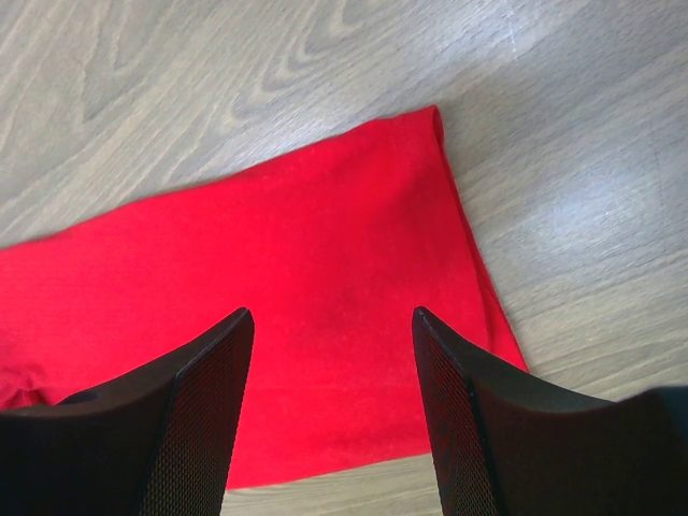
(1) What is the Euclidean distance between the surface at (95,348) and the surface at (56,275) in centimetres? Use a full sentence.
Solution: The surface at (95,348) and the surface at (56,275) sit about 6.0 cm from each other.
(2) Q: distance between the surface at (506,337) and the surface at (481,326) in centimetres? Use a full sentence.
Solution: The Euclidean distance from the surface at (506,337) to the surface at (481,326) measures 1.4 cm.
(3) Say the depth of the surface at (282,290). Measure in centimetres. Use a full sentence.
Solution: Relative to the camera, the surface at (282,290) sits at a depth of 24.6 cm.
